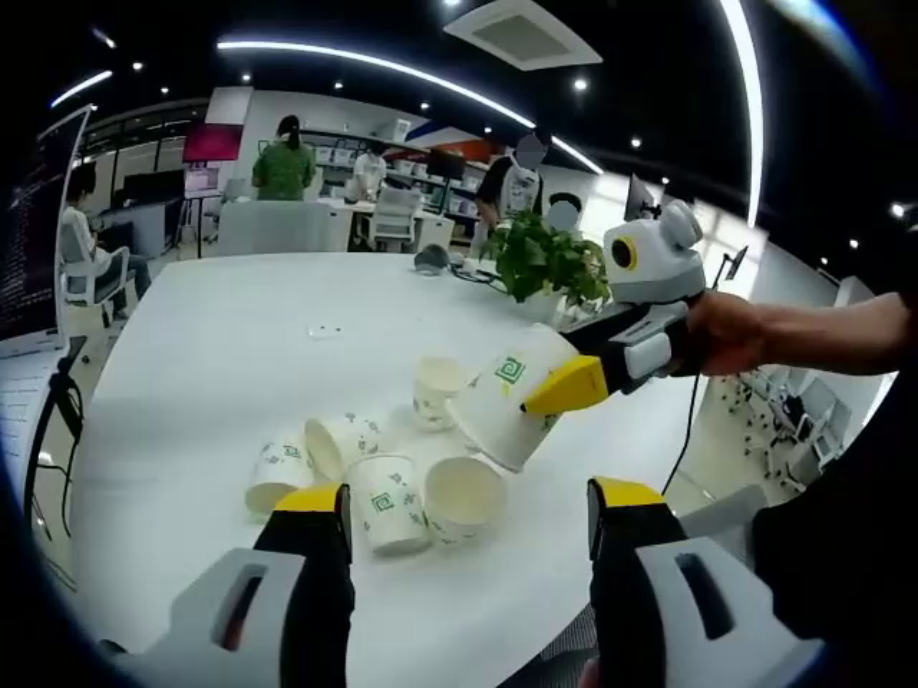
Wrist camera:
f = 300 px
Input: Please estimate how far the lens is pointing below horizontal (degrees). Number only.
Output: 27
